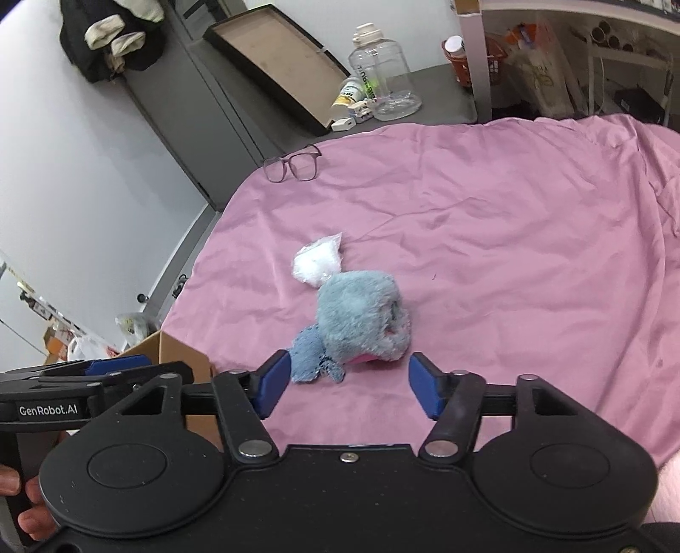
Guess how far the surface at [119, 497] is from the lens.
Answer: Around 1.3 inches.
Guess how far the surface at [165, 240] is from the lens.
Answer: Around 55.3 inches.
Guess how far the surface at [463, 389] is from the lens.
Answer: Around 3.3 inches.
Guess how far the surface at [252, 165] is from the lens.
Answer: Around 53.5 inches.
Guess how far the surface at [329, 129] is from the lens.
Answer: Around 28.8 inches.
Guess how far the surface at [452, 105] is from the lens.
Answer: Around 23.6 inches.
